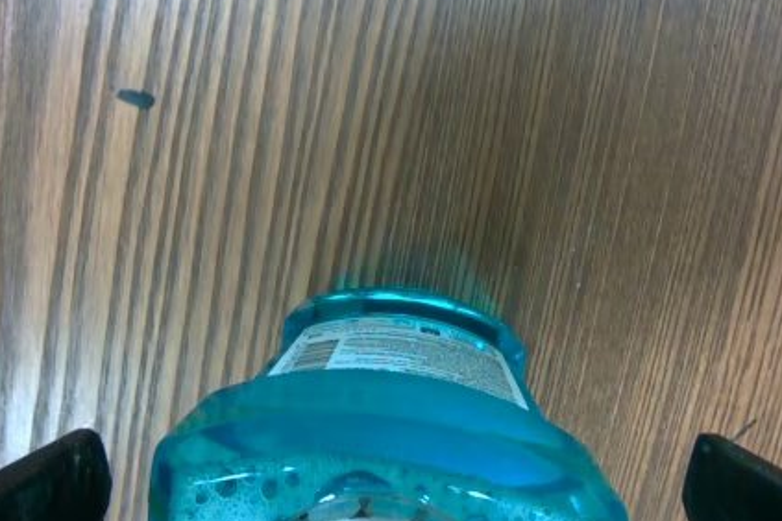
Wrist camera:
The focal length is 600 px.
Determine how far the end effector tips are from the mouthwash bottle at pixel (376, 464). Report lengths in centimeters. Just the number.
1.1
